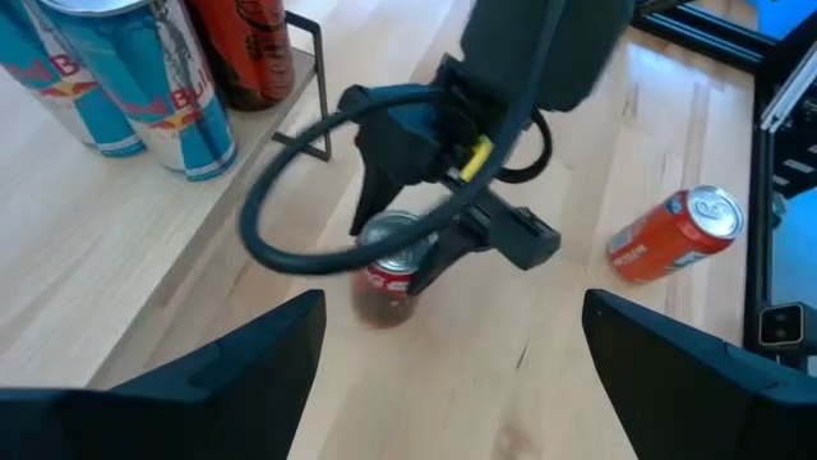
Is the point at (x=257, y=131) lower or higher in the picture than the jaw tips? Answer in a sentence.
The point at (x=257, y=131) is higher in the picture.
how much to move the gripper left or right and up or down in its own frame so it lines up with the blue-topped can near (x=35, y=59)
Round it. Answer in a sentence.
The gripper should go 20 cm to the left and 7 cm up.
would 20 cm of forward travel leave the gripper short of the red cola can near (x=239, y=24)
Nope.
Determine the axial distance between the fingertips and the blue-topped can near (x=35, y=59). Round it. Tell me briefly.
12 cm along the approach axis.
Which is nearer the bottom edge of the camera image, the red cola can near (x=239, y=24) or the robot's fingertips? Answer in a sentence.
The robot's fingertips are nearer the bottom of the camera image than the red cola can near (x=239, y=24).
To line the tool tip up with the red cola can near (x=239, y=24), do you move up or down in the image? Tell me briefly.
Up.
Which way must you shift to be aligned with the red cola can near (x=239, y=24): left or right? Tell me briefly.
Should be left.
